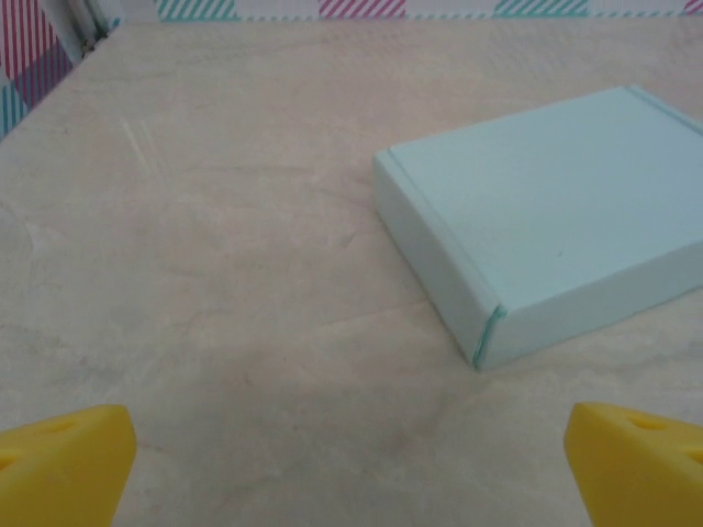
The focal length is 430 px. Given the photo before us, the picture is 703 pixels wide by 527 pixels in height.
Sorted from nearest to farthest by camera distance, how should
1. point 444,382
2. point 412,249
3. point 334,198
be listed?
point 444,382
point 412,249
point 334,198

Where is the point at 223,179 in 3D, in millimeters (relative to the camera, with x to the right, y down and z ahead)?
(-75, -52, 264)

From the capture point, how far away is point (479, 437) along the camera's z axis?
0.16m

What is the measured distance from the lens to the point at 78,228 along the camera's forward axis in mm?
243

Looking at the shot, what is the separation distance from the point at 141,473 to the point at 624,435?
157 mm

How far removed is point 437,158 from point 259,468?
0.495 ft

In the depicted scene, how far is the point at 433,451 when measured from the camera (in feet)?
0.52

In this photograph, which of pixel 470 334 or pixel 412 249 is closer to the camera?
pixel 470 334

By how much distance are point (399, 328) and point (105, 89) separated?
315mm

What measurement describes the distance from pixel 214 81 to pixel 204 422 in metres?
0.28

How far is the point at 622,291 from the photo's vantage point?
16.7 cm

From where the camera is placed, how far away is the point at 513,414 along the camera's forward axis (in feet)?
0.54

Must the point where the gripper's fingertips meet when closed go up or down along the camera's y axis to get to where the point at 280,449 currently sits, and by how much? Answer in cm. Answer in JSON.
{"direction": "down", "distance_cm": 3.4}

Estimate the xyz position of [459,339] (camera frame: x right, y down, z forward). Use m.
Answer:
(0.048, 0.031, 0.181)

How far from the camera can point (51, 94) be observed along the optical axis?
344 mm

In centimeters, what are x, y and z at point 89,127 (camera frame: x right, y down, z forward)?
(-18.5, -9.9, 31.0)

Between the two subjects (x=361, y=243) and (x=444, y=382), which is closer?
(x=444, y=382)

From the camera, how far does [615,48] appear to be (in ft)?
1.14

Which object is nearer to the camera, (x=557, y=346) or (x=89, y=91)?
(x=557, y=346)

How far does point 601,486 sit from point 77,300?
22.4 cm

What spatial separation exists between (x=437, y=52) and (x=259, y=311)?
27.9cm

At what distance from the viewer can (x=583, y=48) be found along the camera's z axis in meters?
0.35

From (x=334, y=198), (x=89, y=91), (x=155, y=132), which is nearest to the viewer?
(x=334, y=198)

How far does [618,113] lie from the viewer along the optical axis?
0.22 meters

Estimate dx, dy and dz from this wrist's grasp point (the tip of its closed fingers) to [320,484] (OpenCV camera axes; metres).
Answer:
(-0.010, 0.043, 0.060)

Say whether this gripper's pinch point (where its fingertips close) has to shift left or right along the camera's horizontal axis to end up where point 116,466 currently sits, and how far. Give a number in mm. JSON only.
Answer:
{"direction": "left", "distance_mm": 48}

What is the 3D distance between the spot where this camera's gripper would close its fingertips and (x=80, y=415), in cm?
5.4
